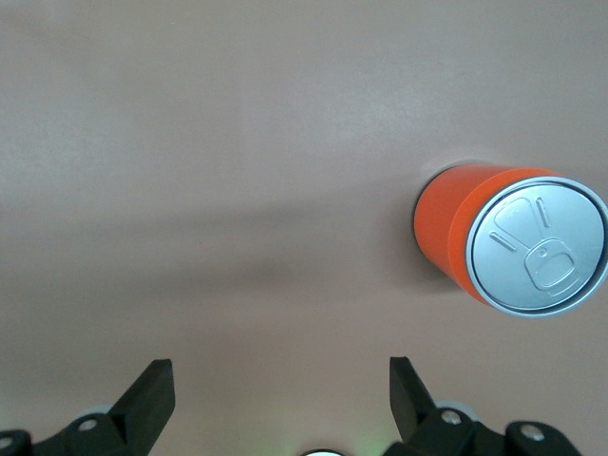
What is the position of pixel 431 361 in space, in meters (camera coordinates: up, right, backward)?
(-0.236, 0.224, -0.655)

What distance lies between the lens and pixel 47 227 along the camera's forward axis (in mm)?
635

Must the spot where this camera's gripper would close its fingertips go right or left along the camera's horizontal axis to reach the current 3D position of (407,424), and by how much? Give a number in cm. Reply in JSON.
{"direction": "right", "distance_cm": 4.5}

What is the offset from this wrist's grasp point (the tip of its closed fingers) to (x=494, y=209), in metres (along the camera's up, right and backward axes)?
(0.082, 0.217, -0.236)

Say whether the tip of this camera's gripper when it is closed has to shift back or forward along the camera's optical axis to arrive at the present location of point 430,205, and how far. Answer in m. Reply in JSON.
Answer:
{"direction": "forward", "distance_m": 0.369}

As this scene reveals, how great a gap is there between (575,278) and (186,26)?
632 mm

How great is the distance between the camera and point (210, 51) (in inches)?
22.39

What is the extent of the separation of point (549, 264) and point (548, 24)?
0.380 m

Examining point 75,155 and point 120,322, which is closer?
point 75,155

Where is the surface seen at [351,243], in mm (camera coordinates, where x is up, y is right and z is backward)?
(-24, 75, -619)

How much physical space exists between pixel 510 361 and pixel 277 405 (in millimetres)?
429

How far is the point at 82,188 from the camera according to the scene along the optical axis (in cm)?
62.0

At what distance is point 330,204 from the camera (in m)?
0.608

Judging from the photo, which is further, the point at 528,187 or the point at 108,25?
the point at 108,25

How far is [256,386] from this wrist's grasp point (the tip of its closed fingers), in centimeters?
57.0

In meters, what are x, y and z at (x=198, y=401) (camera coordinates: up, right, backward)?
(-0.325, -0.205, -0.690)

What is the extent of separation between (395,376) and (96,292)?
664 mm

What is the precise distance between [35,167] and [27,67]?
15.8cm

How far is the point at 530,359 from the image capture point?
646 mm

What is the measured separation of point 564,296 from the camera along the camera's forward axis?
420mm

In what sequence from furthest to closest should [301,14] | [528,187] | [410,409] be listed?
[301,14] > [528,187] > [410,409]

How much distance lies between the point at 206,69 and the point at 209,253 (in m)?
0.298

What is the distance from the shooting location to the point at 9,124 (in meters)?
0.603

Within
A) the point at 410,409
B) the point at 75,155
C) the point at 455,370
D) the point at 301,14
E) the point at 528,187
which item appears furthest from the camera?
the point at 455,370

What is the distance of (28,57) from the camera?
1.907 ft

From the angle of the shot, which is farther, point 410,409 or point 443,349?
point 443,349

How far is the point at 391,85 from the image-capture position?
569 millimetres
